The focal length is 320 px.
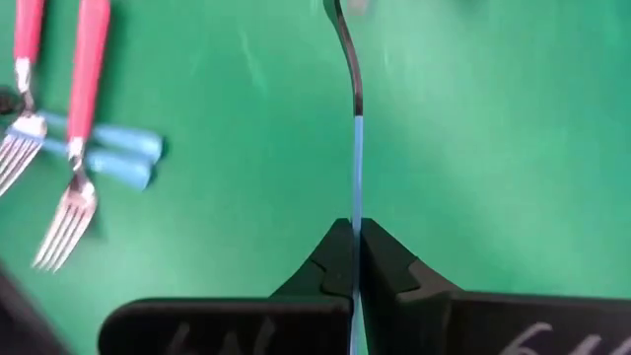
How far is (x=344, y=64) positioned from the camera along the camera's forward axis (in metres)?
0.199

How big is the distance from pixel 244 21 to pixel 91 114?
0.124 meters

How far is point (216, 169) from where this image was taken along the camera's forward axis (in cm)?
22.5

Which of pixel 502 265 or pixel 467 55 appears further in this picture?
pixel 502 265

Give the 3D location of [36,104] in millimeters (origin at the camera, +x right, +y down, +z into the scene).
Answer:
(-205, -55, 230)

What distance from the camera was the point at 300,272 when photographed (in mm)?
69

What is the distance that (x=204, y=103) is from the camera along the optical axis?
0.217 m

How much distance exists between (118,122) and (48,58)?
6.6 centimetres

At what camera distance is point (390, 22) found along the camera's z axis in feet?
0.624

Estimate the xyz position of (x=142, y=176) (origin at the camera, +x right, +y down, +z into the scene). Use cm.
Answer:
(-12.8, -0.2, 23.1)

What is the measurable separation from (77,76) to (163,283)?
0.160 meters

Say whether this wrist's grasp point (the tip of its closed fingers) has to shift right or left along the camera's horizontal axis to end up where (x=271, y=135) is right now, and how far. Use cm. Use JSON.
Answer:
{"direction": "left", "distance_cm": 4.2}

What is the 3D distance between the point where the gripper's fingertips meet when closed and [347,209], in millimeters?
109

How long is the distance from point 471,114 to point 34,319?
1.249 feet

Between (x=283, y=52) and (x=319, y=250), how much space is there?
15.8 centimetres

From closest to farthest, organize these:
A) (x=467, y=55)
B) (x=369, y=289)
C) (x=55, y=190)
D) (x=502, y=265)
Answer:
(x=369, y=289) → (x=467, y=55) → (x=502, y=265) → (x=55, y=190)

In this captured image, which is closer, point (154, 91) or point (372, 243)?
point (372, 243)

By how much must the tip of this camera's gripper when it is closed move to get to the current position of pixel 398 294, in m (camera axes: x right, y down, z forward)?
(0.004, 0.003, -0.049)

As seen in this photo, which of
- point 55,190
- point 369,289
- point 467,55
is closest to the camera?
point 369,289

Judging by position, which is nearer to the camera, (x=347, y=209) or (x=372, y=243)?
(x=372, y=243)

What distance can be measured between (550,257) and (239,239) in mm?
210

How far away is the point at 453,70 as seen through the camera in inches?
7.52

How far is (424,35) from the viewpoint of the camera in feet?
0.620

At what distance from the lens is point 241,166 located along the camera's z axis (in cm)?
22.2

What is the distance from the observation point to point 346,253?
0.257ft

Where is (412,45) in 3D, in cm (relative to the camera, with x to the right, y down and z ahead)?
(5.6, -8.0, 19.1)

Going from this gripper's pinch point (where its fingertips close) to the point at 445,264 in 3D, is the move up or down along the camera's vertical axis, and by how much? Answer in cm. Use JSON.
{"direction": "down", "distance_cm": 3.9}
